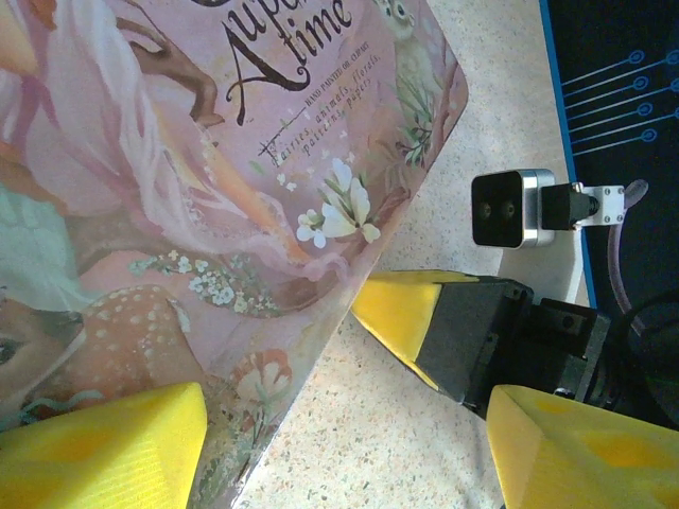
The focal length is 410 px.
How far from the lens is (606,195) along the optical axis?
20.3 centimetres

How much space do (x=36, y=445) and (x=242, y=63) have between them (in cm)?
10.6

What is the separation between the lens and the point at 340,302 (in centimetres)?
13.7

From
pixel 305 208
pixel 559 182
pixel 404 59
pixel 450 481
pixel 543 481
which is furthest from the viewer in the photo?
pixel 559 182

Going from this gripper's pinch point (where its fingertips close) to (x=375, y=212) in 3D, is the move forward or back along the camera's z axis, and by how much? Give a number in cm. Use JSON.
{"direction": "forward", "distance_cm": 6.2}

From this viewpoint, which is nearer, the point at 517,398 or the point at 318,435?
the point at 517,398

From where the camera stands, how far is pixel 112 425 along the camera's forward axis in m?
0.07

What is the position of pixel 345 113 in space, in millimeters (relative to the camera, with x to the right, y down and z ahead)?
(2, -51, 151)

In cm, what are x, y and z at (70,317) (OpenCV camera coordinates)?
(-5.6, 1.3, 8.5)

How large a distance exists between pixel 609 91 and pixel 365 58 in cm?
59.7

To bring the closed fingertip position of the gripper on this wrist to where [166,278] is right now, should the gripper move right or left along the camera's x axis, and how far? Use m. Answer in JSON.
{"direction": "left", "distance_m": 0.043}

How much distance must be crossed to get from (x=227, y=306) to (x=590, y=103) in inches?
27.05

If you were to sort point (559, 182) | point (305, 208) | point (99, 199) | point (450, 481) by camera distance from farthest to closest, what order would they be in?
point (559, 182) > point (450, 481) > point (305, 208) > point (99, 199)

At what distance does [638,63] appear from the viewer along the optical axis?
566 millimetres

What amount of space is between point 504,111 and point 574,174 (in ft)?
0.82

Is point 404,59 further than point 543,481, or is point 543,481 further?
point 404,59

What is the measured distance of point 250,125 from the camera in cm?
12.2

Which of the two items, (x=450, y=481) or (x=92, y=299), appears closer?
(x=92, y=299)

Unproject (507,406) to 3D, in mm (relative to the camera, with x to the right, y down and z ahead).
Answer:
(34, 31, 83)

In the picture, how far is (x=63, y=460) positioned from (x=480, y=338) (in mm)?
164

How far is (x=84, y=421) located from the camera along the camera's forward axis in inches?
2.81

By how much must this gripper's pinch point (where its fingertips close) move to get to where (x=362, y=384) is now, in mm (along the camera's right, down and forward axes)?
(13, 48, 166)

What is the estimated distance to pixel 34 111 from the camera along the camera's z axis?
85 mm

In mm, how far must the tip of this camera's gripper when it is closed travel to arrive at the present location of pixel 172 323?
45

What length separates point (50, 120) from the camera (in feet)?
0.28

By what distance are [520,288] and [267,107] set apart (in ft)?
0.47

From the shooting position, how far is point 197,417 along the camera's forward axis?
90mm
